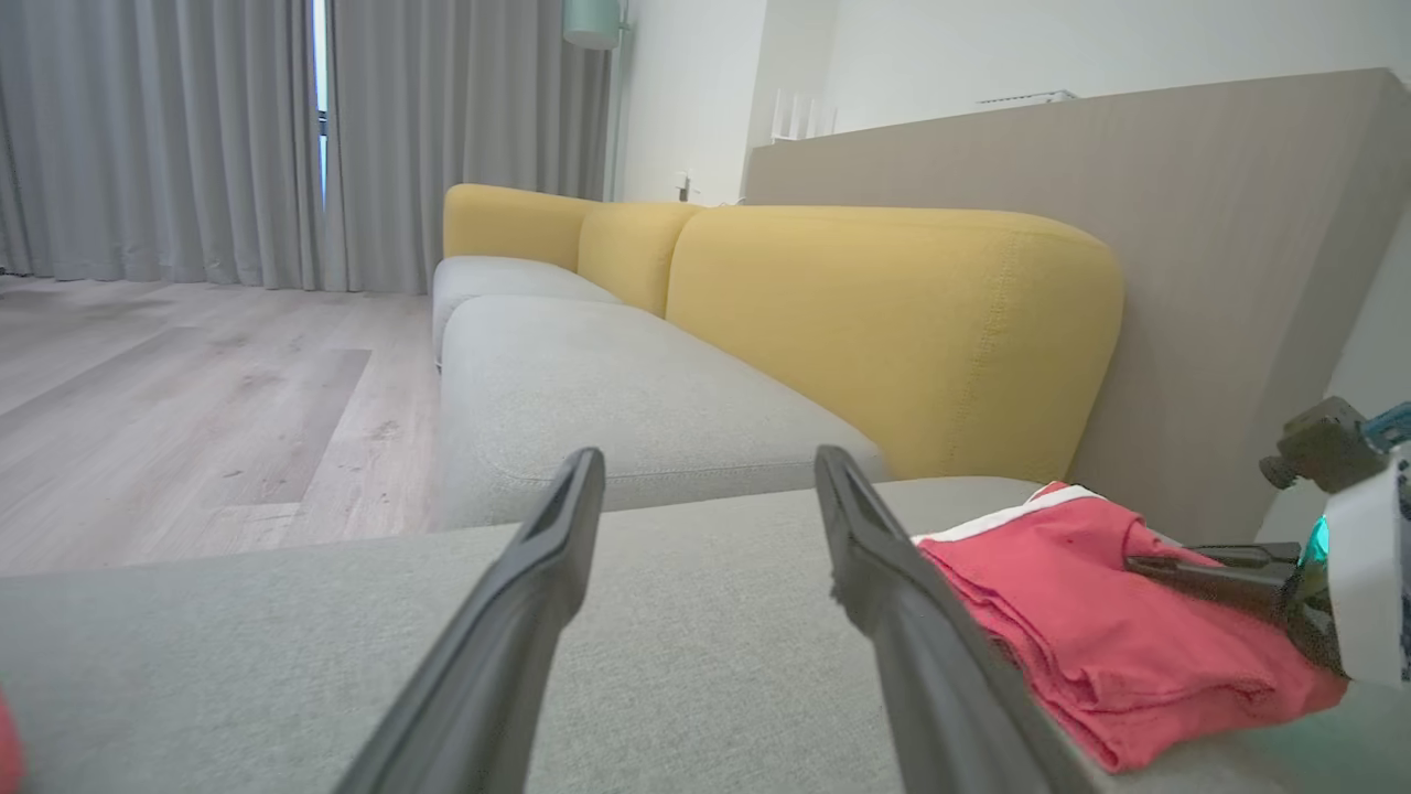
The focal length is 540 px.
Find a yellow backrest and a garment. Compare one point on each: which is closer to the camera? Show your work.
Yellow backrest: at (928, 315), depth ~ 75.5 cm
Garment: at (1153, 668), depth ~ 23.8 cm
Compare the depths: 23.8 < 75.5
Answer: garment
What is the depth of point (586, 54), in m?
3.123
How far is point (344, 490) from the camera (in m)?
1.065
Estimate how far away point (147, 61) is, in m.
2.333
